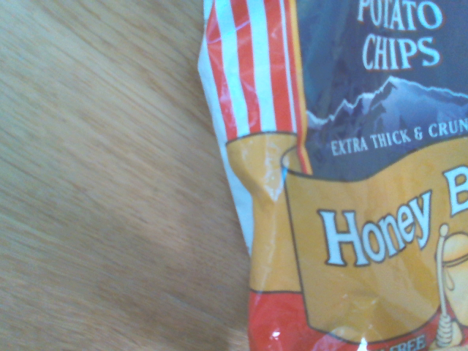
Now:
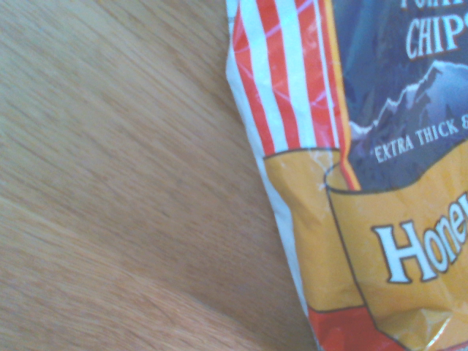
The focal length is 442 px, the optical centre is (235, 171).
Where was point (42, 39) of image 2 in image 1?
[23, 66]
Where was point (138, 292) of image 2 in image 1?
[120, 292]
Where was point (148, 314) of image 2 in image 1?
[129, 313]
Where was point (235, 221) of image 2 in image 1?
[210, 225]
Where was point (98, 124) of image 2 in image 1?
[77, 140]
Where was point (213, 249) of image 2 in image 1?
[190, 251]
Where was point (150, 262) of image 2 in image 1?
[130, 265]
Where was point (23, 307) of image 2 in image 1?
[13, 308]
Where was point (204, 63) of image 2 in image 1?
[175, 81]
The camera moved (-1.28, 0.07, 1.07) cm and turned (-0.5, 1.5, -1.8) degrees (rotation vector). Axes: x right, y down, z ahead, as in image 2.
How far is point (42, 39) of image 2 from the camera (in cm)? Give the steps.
Same point in image 1: (23, 66)
Lens distortion: small
Without the rotation = (23, 66) rotated by (0.5, -1.5, 1.8) degrees = (12, 54)
Parallax in x = 12 − 42 = -30 px
Pixels from centre = 12 − 235 = -223 px
Depth = (focal length × move right − pixels from centre × move ahead) ÷ parallax = (442 × (-1.28) − (-223) × 1.07) ÷ (-30) = (-565.76 − (-238.61)) ÷ (-30) = -327.15 ÷ (-30) = 10.9 cm
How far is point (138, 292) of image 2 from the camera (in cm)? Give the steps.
Same point in image 1: (120, 292)
Lens distortion: small
Without the rotation = (120, 292) rotated by (0.5, -1.5, 1.8) degrees = (104, 285)
Parallax in x = 104 − 138 = -34 px
Pixels from centre = 104 − 235 = -131 px
Depth = (focal length × move right − pixels from centre × move ahead) ÷ parallax = (442 × (-1.28) − (-131) × 1.07) ÷ (-34) = (-565.76 − (-140.17)) ÷ (-34) = -425.59 ÷ (-34) = 12.5 cm
